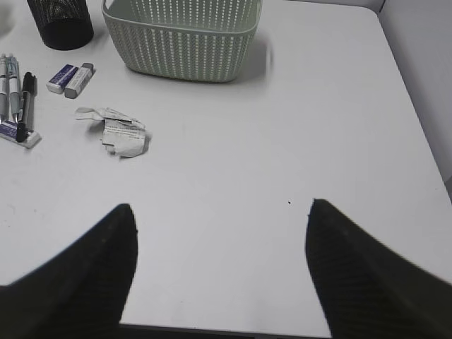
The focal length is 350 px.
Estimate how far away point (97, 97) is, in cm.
47.2
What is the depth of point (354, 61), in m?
0.554
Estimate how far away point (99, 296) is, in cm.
8.7
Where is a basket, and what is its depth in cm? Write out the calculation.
Location: (185, 39)
Edge pixels: (113, 41), (252, 41)
Apparent size = 252 - 113 = 139 px
Real size ≈ 18.4 cm
Distance from the camera = focal length * real size / apparent size = 350 * 18.4 / 139 = 46.3 cm
